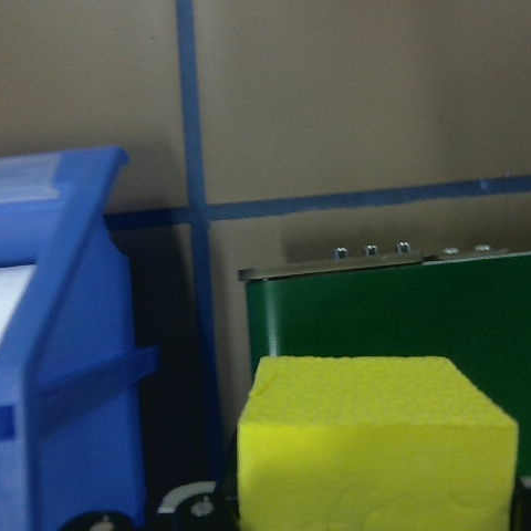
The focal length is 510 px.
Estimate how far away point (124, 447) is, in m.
0.249
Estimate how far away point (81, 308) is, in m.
0.217
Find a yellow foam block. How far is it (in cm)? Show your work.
Position in the image: (355, 443)
Edge pixels: (238, 443), (517, 443)
Size in pixels = 517 - 238 = 279 px
True size: about 5.9 cm
Distance = focal length * true size / size in pixels = 510 * 5.9 / 279 = 10.8 cm
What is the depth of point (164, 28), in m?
0.301
